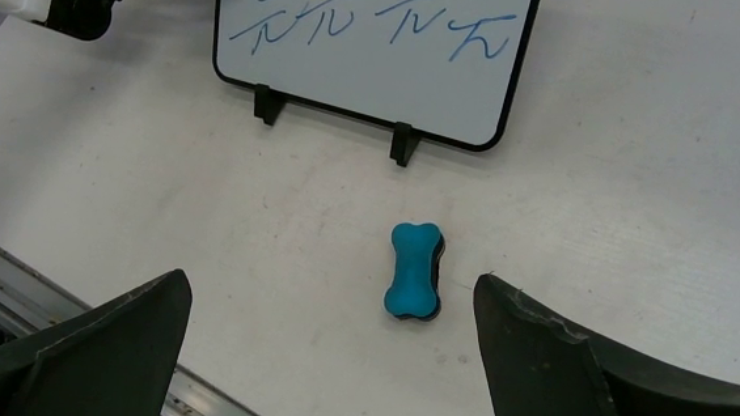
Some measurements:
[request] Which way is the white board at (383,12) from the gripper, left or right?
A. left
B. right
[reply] B. right
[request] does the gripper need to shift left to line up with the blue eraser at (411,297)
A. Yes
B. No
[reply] B. No
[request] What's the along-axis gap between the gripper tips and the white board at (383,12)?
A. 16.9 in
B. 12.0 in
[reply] B. 12.0 in
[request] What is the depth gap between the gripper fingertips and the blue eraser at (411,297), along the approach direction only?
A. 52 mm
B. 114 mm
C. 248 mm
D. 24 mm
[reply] B. 114 mm
